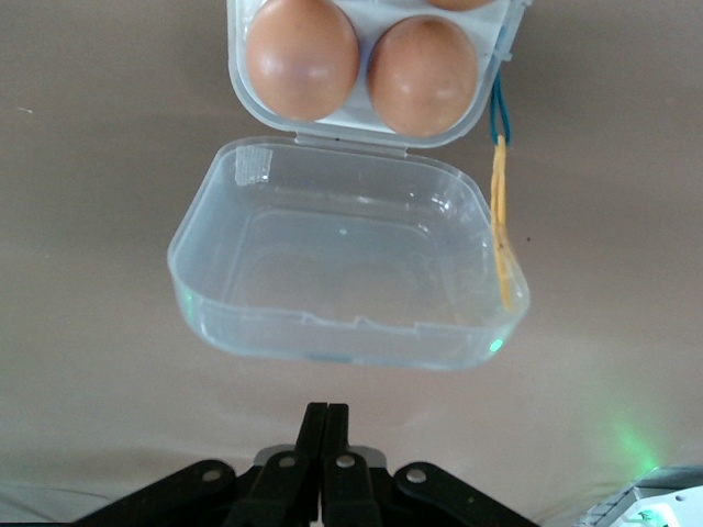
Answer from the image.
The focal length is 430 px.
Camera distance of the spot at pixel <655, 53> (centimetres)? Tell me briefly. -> I'd estimate 19.6 cm.
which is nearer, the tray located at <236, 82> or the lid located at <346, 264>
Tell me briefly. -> The tray sits closer.
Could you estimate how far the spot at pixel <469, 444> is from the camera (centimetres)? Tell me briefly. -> Close to 45.0 cm.
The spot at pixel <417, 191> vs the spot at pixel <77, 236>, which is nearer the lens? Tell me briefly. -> That would be the spot at pixel <417, 191>.
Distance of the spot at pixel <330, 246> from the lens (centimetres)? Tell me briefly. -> 19.3 cm.
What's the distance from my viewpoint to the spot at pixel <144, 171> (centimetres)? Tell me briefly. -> About 22.7 cm.
